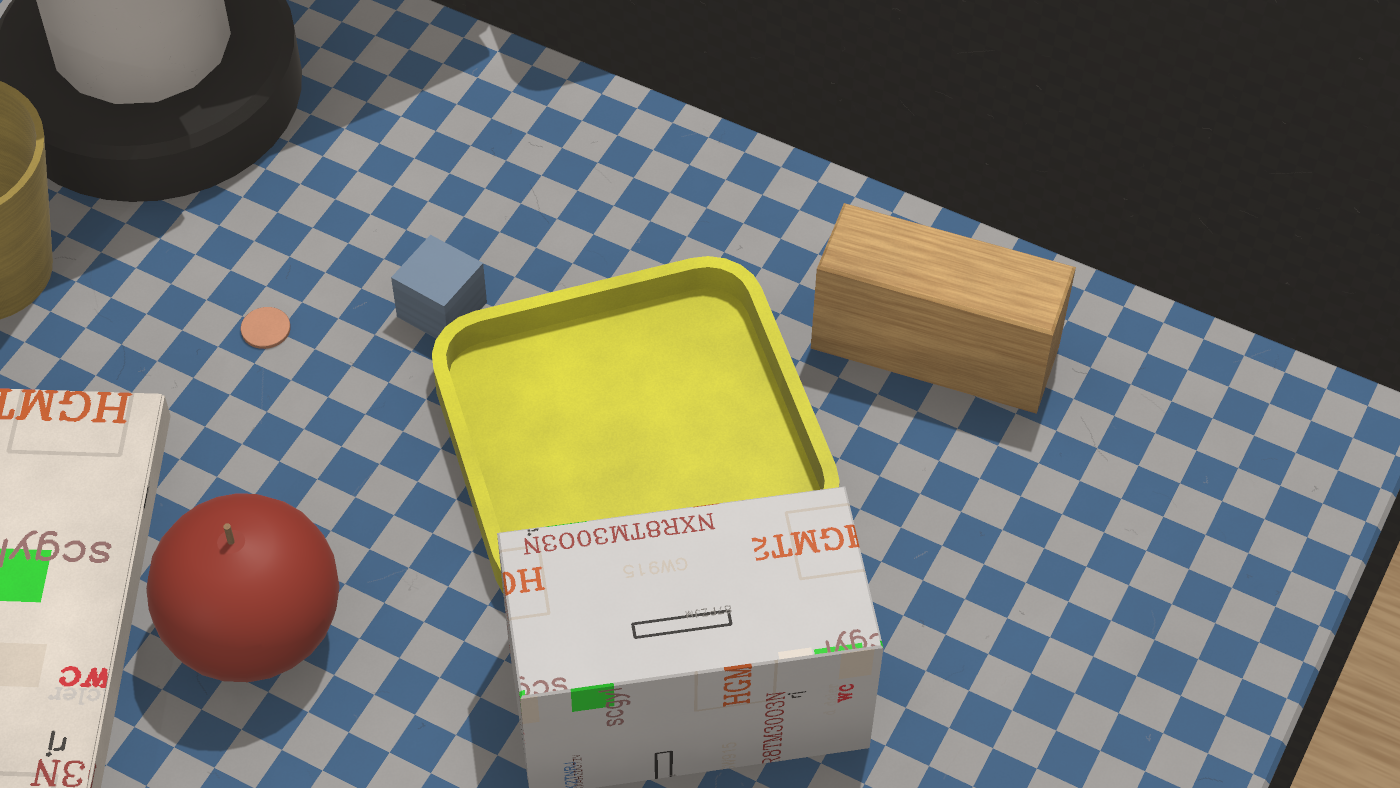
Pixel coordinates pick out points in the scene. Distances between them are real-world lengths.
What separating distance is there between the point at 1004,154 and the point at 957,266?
0.440 meters

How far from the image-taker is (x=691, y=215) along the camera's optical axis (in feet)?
3.502

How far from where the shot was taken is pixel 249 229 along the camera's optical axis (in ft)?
3.480

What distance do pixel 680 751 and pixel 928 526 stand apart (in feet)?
0.475

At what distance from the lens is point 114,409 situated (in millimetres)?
989

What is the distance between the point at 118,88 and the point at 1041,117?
1.758ft

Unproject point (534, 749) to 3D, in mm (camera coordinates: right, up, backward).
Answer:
(-58, -124, -882)

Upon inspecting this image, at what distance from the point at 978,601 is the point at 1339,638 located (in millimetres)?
709

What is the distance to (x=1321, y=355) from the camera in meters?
1.407

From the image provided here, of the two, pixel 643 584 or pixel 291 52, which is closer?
pixel 643 584

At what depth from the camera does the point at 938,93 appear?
4.588 feet

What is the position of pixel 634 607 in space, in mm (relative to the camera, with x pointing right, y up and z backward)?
(-22, -73, -871)

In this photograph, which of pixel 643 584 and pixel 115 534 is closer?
pixel 643 584

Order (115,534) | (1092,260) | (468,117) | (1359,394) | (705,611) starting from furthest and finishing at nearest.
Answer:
(1092,260) → (468,117) → (1359,394) → (115,534) → (705,611)

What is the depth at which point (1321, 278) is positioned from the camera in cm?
136.0

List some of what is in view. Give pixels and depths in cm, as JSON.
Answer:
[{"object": "coin", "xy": [265, 327], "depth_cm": 102.9}, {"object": "tray", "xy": [626, 400], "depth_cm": 100.9}]

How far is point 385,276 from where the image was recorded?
104.7 centimetres

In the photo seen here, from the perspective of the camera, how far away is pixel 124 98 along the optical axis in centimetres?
105.1
